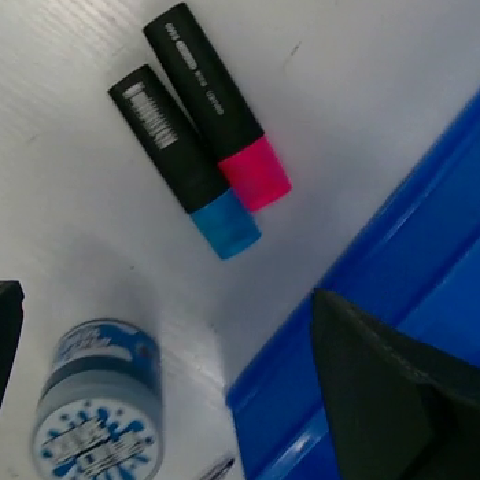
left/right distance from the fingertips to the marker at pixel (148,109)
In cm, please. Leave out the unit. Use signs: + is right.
-1.2
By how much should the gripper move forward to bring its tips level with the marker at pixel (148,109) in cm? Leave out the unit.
12.9
